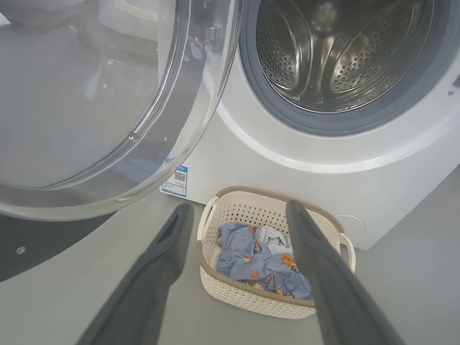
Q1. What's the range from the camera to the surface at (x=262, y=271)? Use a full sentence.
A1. From where the picture was taken, the surface at (x=262, y=271) is about 46.9cm away.

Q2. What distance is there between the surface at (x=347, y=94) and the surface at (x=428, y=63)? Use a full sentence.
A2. The estimated distance from the surface at (x=428, y=63) to the surface at (x=347, y=94) is 13.1cm.

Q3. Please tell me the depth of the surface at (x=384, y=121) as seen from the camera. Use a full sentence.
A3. Looking through the camera, the surface at (x=384, y=121) is about 42.1cm away.

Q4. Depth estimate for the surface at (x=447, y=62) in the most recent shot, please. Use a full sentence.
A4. From the lens, the surface at (x=447, y=62) in the most recent shot is about 33.8cm away.

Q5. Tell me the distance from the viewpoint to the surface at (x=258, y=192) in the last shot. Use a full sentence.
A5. The z-distance from the camera to the surface at (x=258, y=192) in the last shot is 55.7cm.

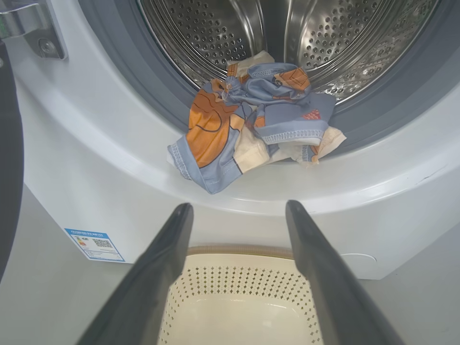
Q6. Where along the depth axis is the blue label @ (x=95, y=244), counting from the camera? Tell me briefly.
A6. The blue label @ (x=95, y=244) lies at roughly 45.4cm from the camera.

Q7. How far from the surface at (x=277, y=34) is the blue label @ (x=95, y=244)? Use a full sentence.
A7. The real-world distance between the blue label @ (x=95, y=244) and the surface at (x=277, y=34) is approximately 54.4cm.

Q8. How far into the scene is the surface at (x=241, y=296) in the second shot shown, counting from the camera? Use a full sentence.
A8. The depth of the surface at (x=241, y=296) in the second shot shown is 43.9cm.

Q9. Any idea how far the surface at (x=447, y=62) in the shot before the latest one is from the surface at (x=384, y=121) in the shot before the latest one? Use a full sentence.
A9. distance from the surface at (x=447, y=62) in the shot before the latest one to the surface at (x=384, y=121) in the shot before the latest one is roughly 12.8cm

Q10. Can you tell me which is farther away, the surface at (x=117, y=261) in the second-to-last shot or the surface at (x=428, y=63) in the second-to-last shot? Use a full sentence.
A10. Of the two, the surface at (x=117, y=261) in the second-to-last shot and the surface at (x=428, y=63) in the second-to-last shot, the farther is the surface at (x=117, y=261) in the second-to-last shot.

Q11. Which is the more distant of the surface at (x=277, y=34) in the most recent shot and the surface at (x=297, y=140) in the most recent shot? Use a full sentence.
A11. Of the surface at (x=277, y=34) in the most recent shot and the surface at (x=297, y=140) in the most recent shot, the camera is farther from the surface at (x=277, y=34) in the most recent shot.

